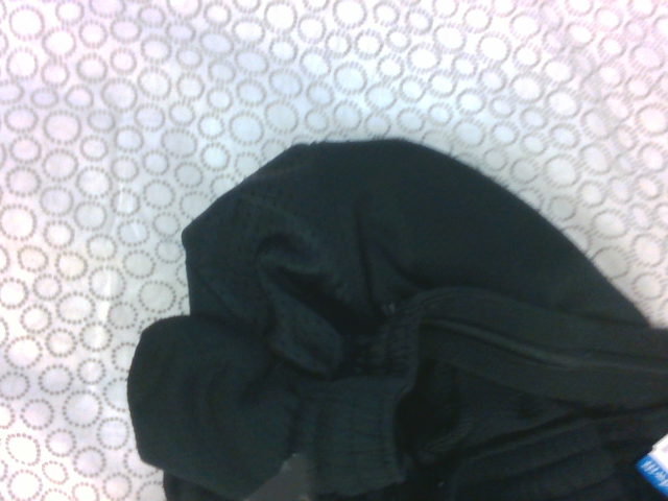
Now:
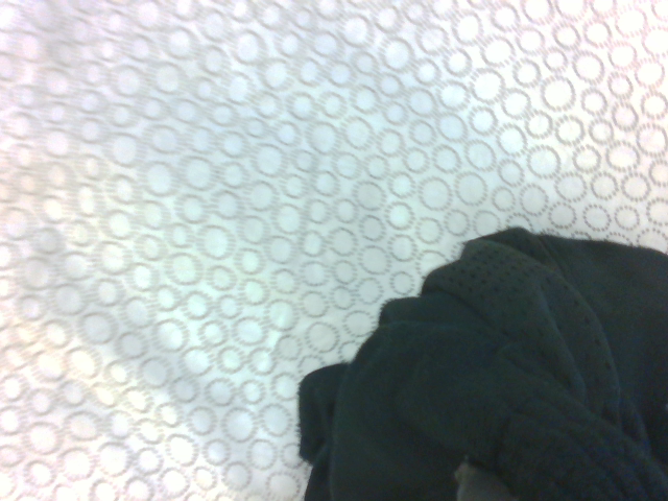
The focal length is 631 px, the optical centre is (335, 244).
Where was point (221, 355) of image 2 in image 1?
[50, 340]
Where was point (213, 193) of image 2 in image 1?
[4, 173]
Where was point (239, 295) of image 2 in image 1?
[55, 273]
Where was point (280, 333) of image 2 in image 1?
[109, 303]
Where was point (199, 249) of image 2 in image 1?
[1, 234]
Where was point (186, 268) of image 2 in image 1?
out of view
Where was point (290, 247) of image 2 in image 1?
[101, 211]
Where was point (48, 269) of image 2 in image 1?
out of view
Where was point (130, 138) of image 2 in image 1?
out of view
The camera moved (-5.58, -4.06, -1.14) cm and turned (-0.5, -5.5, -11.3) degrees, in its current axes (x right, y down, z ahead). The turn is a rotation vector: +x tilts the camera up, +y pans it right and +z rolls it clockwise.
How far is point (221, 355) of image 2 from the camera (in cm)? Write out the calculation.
In image 1: (50, 340)
Lens distortion: small
Corrected for the turn = (50, 340) rotated by (0.5, 5.5, 11.3) degrees = (108, 281)
Parallax in x = 108 - 221 = -113 px
Pixels from centre = 108 - 335 = -227 px
Depth = (focal length * move right - pixels from centre * move ahead) / parallax = (631 * (-5.58) - (-227) * (-1.14)) / (-113) = (-3520.98 - 258.78) / (-113) = -3779.76 / (-113) = 33.4 cm
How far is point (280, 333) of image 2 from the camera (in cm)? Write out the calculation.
In image 1: (109, 303)
Lens distortion: small
Corrected for the turn = (109, 303) rotated by (0.5, 5.5, 11.3) degrees = (169, 258)
Parallax in x = 169 - 280 = -111 px
Pixels from centre = 169 - 335 = -166 px
Depth = (focal length * move right - pixels from centre * move ahead) / parallax = (631 * (-5.58) - (-166) * (-1.14)) / (-111) = (-3520.98 - 189.24) / (-111) = -3710.22 / (-111) = 33.4 cm
